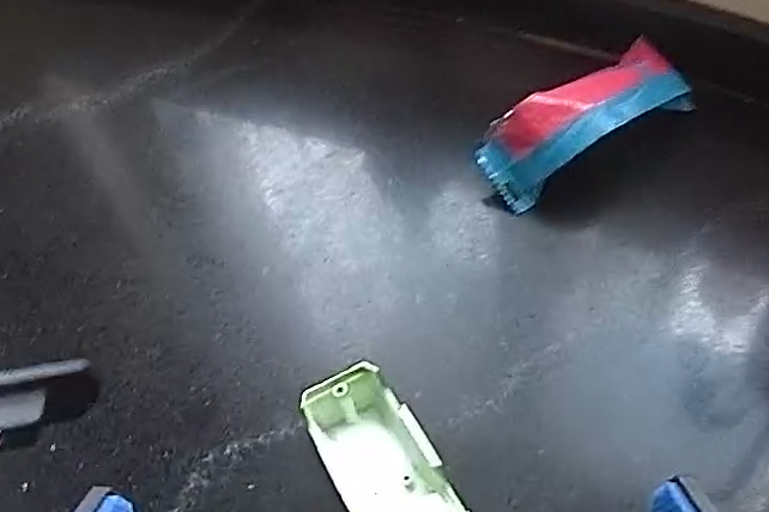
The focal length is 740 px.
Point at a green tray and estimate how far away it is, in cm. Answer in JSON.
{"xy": [388, 467], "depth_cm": 25.5}
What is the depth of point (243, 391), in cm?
29.9
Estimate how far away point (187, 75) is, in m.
0.425
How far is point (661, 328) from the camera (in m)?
0.293
